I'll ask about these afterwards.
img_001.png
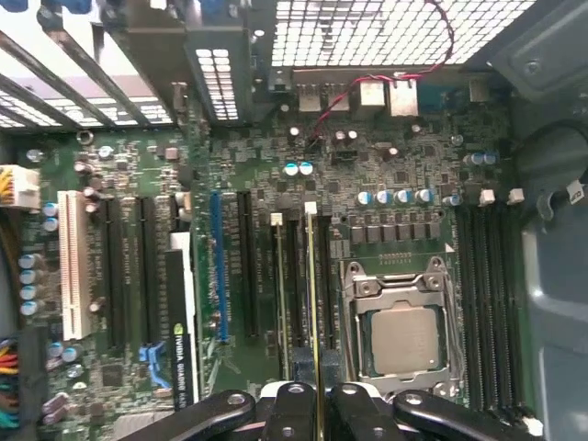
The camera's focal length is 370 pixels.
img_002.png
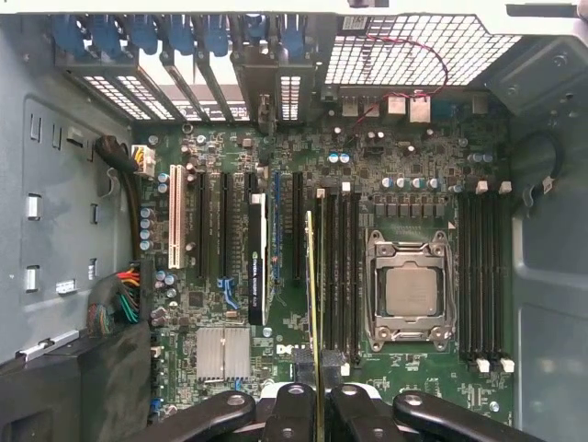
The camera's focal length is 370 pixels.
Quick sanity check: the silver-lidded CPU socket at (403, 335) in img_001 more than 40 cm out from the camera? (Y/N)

N.

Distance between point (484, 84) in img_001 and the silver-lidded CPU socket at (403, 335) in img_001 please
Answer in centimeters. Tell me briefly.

Just about 16.7 cm.

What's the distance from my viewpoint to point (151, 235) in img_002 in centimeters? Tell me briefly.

30.9 cm.

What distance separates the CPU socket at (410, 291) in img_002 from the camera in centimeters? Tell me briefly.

30.7 cm, roughly.

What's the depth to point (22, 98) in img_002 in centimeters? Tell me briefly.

18.5 cm from the camera.

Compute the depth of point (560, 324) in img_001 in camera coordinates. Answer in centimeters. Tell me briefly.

22.4 cm from the camera.

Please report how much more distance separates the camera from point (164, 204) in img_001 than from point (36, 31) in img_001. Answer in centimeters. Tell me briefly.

Depth difference is 10.3 cm.

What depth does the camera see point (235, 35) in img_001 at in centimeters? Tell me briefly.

13.0 cm or so.

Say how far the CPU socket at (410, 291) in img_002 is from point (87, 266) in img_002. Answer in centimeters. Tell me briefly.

Around 24.8 cm.

